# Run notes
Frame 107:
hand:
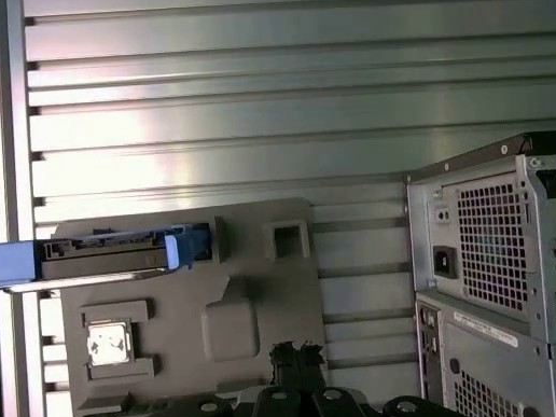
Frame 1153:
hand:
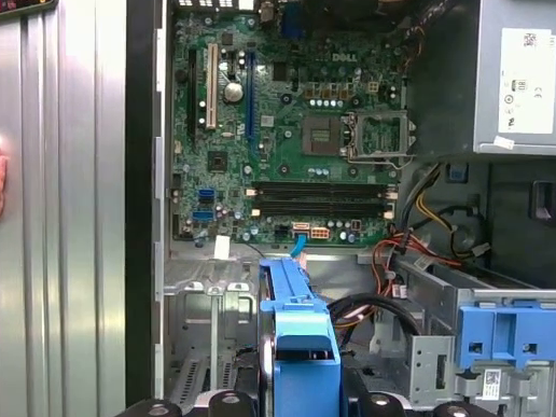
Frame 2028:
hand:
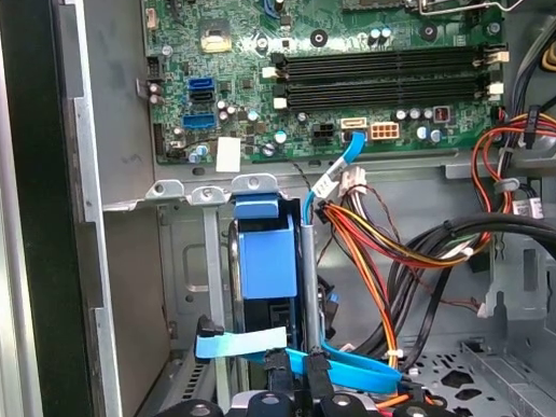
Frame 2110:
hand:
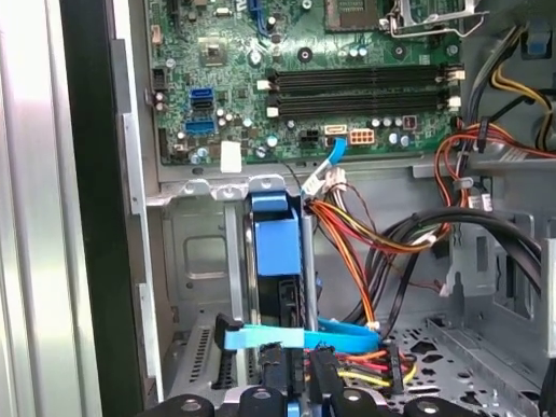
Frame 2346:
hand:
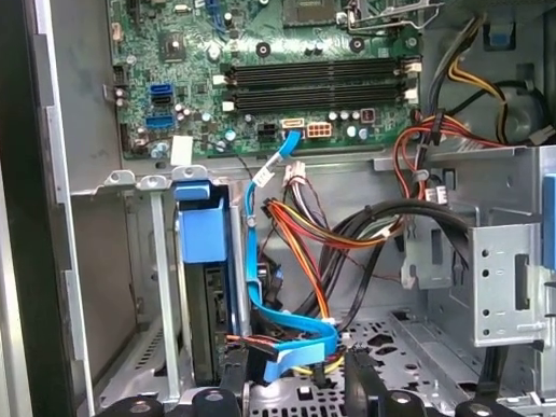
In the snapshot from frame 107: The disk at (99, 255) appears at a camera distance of 0.210 m.
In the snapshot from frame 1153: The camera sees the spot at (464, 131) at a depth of 0.342 m.
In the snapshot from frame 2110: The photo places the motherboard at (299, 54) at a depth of 0.341 m.
